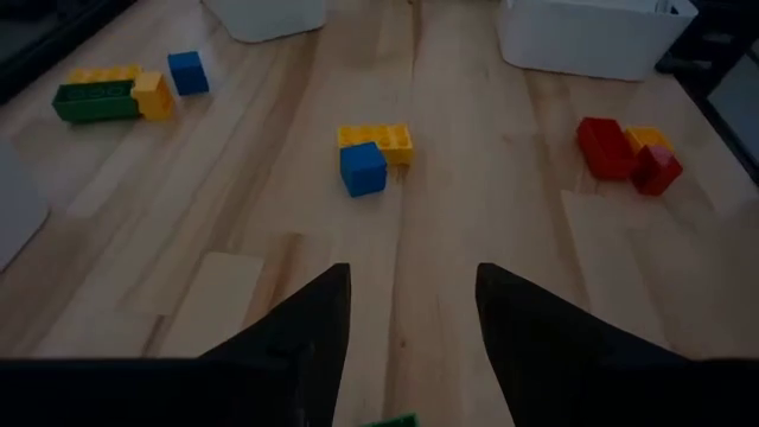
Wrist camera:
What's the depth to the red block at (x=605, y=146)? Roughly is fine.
344 millimeters

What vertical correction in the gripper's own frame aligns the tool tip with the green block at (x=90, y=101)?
37 millimeters up

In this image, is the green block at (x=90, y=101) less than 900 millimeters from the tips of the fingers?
yes

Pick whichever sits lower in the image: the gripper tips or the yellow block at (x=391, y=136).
the gripper tips

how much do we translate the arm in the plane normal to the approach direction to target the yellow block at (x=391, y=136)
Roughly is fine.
3 millimeters left / 6 millimeters up

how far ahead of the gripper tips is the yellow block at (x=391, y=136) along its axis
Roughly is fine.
244 millimeters

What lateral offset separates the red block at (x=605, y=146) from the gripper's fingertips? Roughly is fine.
190 millimeters right

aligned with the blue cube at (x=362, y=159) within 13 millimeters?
no

